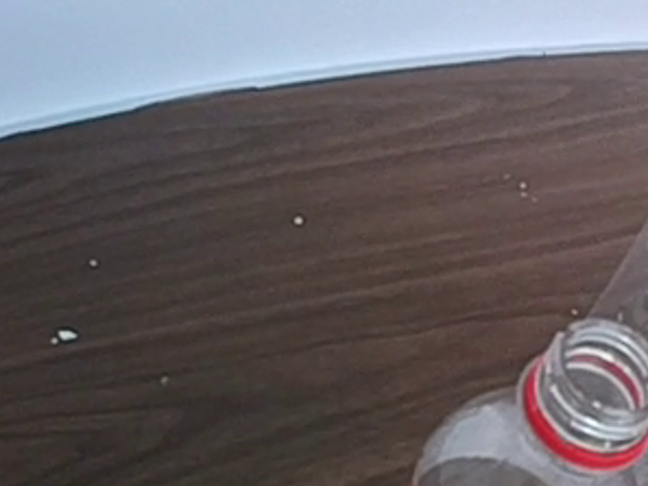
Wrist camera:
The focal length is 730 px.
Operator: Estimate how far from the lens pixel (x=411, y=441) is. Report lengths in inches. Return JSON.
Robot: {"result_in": 11.9}
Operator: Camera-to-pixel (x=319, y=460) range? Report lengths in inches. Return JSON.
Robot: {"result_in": 11.5}
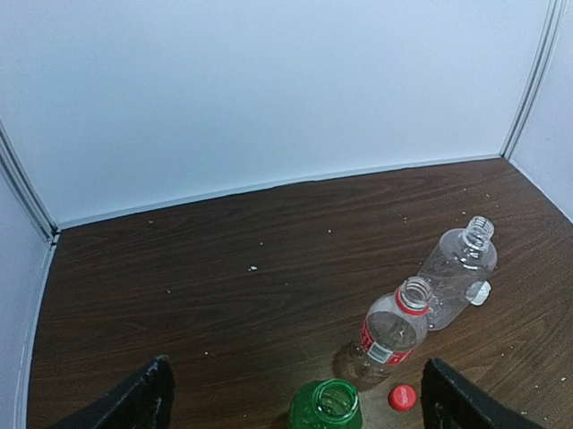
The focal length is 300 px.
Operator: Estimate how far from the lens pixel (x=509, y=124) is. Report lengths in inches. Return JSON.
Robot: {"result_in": 26.6}
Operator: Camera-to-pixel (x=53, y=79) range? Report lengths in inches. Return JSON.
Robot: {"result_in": 12.8}
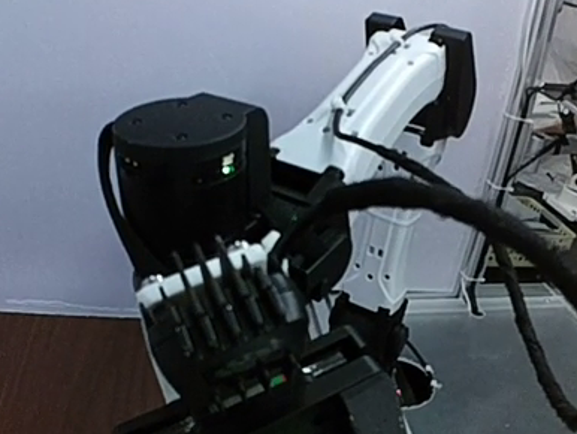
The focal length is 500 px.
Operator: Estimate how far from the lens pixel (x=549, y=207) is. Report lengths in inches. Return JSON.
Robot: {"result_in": 49.2}
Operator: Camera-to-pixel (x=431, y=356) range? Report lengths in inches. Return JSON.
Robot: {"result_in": 26.9}
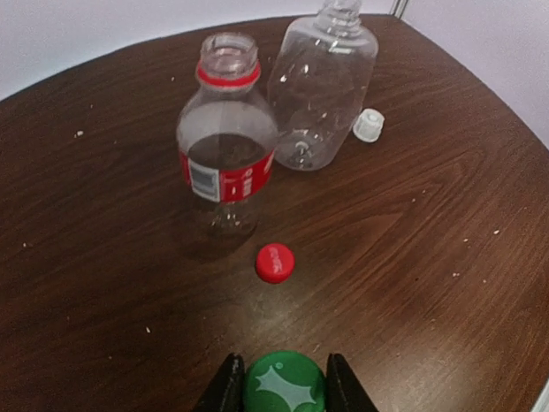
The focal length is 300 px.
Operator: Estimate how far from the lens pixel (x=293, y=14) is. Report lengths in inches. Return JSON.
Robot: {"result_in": 20.4}
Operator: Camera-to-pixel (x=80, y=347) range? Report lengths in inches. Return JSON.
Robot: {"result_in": 7.0}
